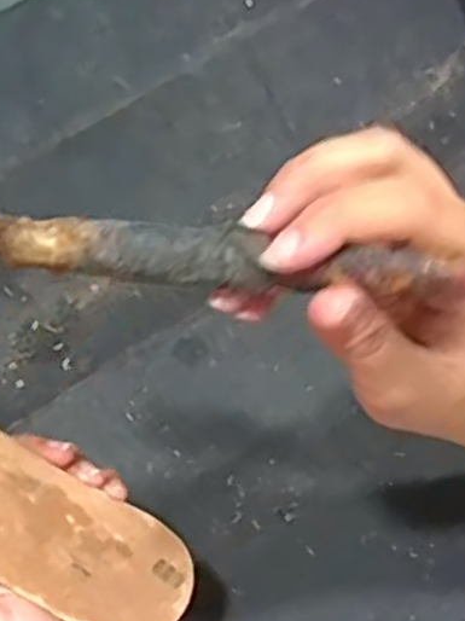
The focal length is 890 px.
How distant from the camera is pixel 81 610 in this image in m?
0.333

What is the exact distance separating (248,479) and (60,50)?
29.1cm

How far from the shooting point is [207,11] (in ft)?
1.900

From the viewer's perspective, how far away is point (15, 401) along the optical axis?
1.658 ft

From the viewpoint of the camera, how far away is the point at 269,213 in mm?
244

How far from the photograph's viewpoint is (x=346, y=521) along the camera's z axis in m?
0.468

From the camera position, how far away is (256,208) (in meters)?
0.246

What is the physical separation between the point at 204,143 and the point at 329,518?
0.249 m

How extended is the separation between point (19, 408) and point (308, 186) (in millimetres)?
301

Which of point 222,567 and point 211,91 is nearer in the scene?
point 222,567

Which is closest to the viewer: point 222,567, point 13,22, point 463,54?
point 222,567

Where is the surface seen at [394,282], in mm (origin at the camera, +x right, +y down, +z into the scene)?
(42, -7, 236)

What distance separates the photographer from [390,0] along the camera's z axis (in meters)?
0.611

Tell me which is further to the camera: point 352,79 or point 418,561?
point 352,79

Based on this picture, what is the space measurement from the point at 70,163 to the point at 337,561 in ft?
0.915

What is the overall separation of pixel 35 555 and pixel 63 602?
23mm

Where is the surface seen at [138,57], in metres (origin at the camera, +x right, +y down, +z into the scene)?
(-0.059, -0.156, 0.567)

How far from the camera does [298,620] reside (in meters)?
0.446

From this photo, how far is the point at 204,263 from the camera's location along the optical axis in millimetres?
246

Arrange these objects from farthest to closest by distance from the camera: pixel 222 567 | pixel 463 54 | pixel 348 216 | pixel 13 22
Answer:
pixel 463 54, pixel 13 22, pixel 222 567, pixel 348 216

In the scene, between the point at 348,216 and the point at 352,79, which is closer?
the point at 348,216

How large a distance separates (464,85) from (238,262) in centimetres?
41.5

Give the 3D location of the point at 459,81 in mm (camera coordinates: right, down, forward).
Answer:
(146, -147, 611)
